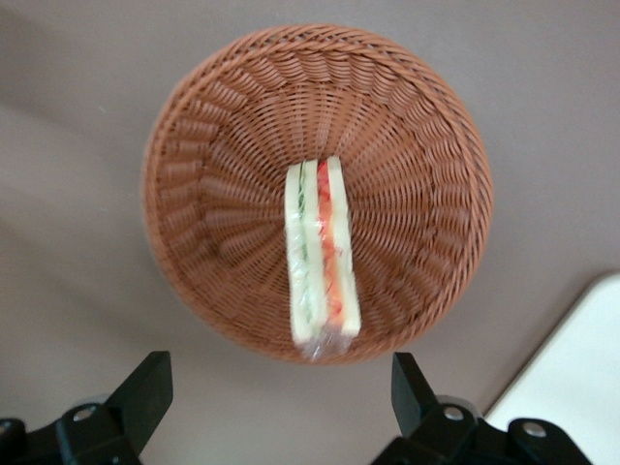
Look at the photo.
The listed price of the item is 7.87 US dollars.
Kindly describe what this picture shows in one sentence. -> A view from above shows a wrapped sandwich lying in a round brown wicker basket on a grey surface, with two black gripper fingers at the bottom edge and part of a white object at the lower right.
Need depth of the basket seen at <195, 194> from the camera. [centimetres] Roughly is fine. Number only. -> 35
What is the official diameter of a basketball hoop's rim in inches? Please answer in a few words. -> 18 inches
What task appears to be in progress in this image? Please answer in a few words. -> Picking or placing a wrapped sandwich
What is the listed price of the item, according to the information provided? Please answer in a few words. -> 7.87 US dollars
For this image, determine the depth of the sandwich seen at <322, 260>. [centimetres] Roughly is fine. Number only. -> 28
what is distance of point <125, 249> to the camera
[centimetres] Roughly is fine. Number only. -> 40
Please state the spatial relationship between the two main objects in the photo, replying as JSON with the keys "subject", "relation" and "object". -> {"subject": "sandwich", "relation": "in", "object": "basket"}
